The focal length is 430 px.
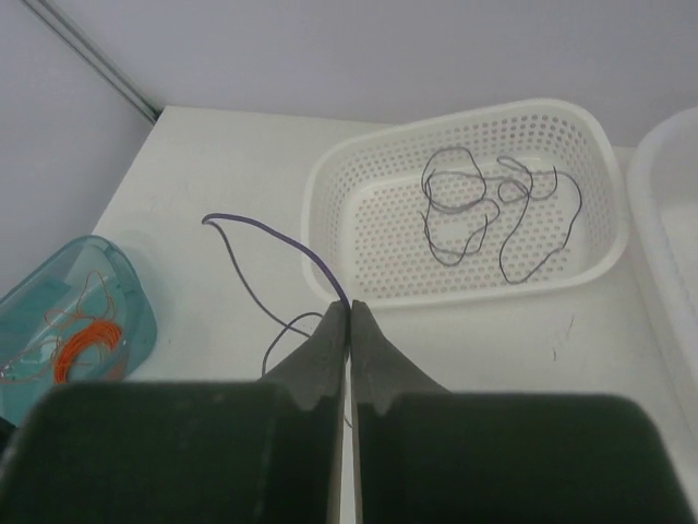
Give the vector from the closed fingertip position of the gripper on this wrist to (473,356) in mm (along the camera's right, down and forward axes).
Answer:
(146, 86, 348)

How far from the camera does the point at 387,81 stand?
588mm

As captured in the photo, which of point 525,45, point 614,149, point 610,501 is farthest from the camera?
point 614,149

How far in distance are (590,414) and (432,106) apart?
0.627m

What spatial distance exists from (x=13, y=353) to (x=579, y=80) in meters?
0.945

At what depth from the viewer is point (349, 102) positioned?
2.168 ft

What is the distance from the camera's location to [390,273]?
1.862ft

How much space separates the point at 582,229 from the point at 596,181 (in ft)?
0.195

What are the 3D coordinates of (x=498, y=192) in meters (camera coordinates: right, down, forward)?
(0.197, -0.099, 0.562)

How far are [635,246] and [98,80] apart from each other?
3.027 ft

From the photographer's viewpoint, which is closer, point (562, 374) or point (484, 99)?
point (562, 374)

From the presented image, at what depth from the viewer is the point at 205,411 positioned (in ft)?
0.107

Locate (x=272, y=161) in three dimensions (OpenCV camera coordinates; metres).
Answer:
(-0.133, -0.182, 0.725)

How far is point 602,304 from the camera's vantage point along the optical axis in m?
0.475

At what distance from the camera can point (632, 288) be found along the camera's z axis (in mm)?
469

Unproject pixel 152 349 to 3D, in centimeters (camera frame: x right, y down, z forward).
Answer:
(-30.4, 12.6, 64.9)

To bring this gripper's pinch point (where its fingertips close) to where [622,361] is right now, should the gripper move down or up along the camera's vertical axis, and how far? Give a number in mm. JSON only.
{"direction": "down", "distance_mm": 82}

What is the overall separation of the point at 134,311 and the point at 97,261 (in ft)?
0.559

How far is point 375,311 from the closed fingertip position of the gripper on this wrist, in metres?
0.409

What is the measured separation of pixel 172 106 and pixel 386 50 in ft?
1.765

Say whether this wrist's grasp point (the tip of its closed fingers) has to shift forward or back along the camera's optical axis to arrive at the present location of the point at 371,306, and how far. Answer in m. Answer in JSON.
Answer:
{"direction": "forward", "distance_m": 0.343}

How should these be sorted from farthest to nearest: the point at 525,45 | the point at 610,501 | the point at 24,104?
the point at 24,104, the point at 525,45, the point at 610,501

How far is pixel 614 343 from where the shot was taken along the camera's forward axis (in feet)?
1.496

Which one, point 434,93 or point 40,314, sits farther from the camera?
point 40,314

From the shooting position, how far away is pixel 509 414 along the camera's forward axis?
0.032 metres

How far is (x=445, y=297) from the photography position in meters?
0.448

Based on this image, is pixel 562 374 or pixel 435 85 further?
pixel 435 85
